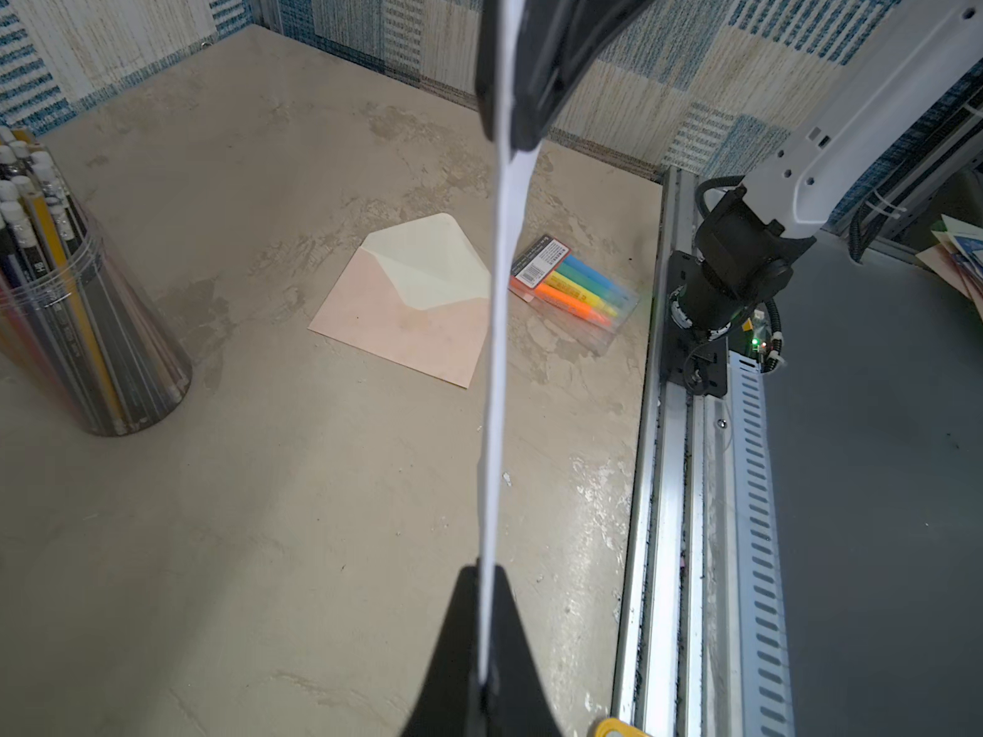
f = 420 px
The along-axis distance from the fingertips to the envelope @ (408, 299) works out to 35.4 cm.
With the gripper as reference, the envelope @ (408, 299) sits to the left.
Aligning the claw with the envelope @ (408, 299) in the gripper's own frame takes 7.2 cm left and 6.7 cm down.
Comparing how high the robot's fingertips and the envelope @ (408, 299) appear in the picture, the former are lower.
